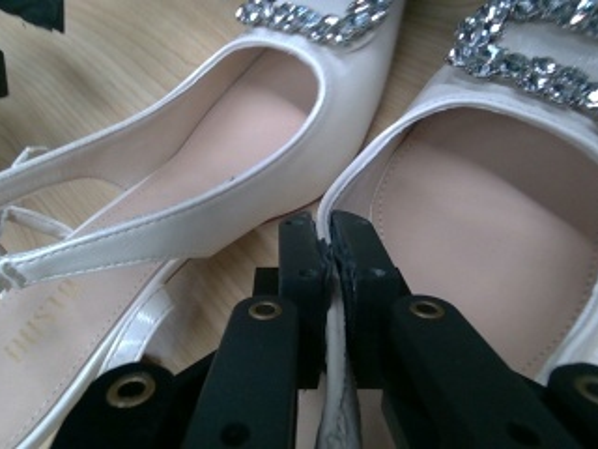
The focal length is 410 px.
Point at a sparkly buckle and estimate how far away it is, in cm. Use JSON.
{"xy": [318, 23], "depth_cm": 13.8}
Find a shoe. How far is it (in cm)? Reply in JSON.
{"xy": [230, 154], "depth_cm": 16.9}
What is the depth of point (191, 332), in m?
0.17
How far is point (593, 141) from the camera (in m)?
0.09
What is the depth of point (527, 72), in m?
0.12
